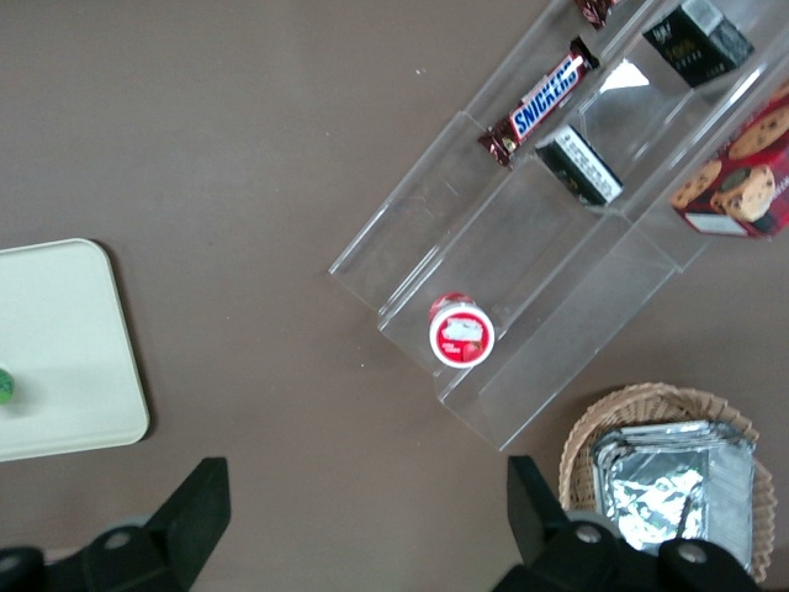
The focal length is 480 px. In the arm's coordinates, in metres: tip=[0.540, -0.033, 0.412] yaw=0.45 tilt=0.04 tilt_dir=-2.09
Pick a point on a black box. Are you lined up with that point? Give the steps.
Black box: at (697, 40)
Going straight down, the gripper lands at: (406, 287)
Offset right in the image ~ 0.246 m
Offset up in the image ~ 0.220 m
Image right, in the arm's axes = (cos(yaw), sin(yaw)) = (cos(0.45), sin(0.45)) = (0.900, 0.435)
Image up, in the arm's axes = (-sin(yaw), cos(yaw)) = (-0.435, 0.900)
Move = offset right * image right + offset up * image up = 0.246 * (0.900, 0.435) + 0.220 * (-0.435, 0.900) = (0.126, 0.305) m
Target = tip + move = (0.540, -0.033) + (0.126, 0.305) = (0.666, 0.272) m
Distance to move = sqrt(0.126**2 + 0.305**2) = 0.330 m
Lined up (within 0.02 m)? 0.330 >= 0.02, so no
